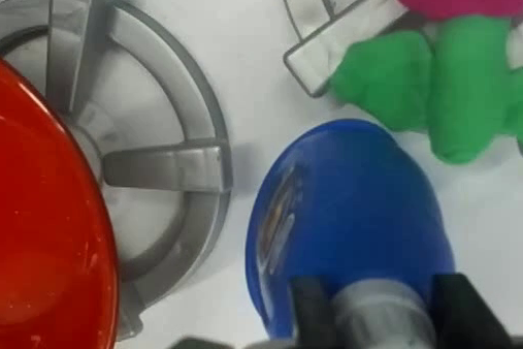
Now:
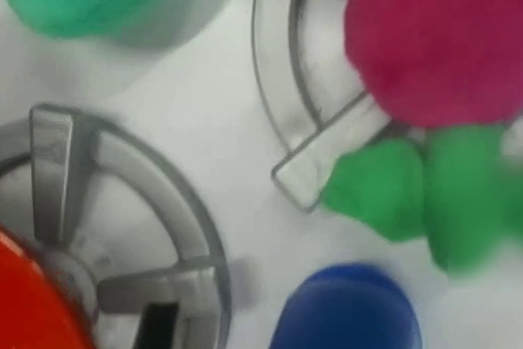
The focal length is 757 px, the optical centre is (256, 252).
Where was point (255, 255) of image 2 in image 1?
[258, 141]
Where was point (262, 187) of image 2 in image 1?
[271, 74]
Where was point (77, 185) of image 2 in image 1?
[90, 61]
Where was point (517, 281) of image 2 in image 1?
[505, 186]
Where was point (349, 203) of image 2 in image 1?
[356, 90]
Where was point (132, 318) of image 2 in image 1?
[135, 190]
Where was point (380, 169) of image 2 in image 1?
[389, 58]
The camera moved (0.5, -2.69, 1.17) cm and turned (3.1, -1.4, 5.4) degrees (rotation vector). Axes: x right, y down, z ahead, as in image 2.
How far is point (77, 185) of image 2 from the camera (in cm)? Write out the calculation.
Same point in image 1: (90, 61)
Lens distortion: small
Without the rotation = (90, 61) rotated by (-3.1, 1.4, -5.4) degrees = (96, 120)
Parallax in y = 120 - 185 = -65 px
Pixels from centre = 120 - 252 = -132 px
Depth = (focal length × move down - pixels from centre × move ahead) / parallax = (757 × (-2.69) - (-132) × 1.17) / (-65) = (-2036.33 - (-154.44)) / (-65) = -1881.89 / (-65) = 29.0 cm
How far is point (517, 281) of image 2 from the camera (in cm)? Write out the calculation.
Same point in image 1: (505, 186)
Lens distortion: small
Without the rotation = (505, 186) rotated by (-3.1, 1.4, -5.4) degrees = (519, 203)
Parallax in y = 203 - 281 = -78 px
Pixels from centre = 203 - 252 = -49 px
Depth = (focal length × move down - pixels from centre × move ahead) / parallax = (757 × (-2.69) - (-49) × 1.17) / (-78) = (-2036.33 - (-57.33)) / (-78) = -1979 / (-78) = 25.4 cm
